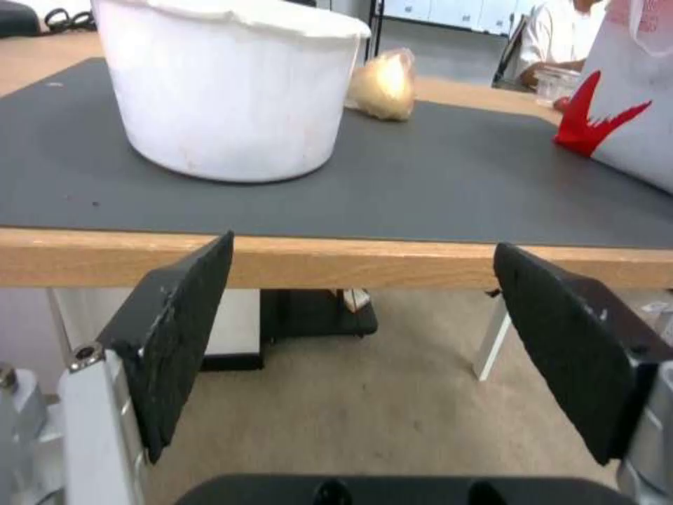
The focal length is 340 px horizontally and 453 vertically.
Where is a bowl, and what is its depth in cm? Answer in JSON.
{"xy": [224, 91], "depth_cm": 23.5}
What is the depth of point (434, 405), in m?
1.150
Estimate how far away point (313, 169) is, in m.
0.317
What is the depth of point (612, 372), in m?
0.079
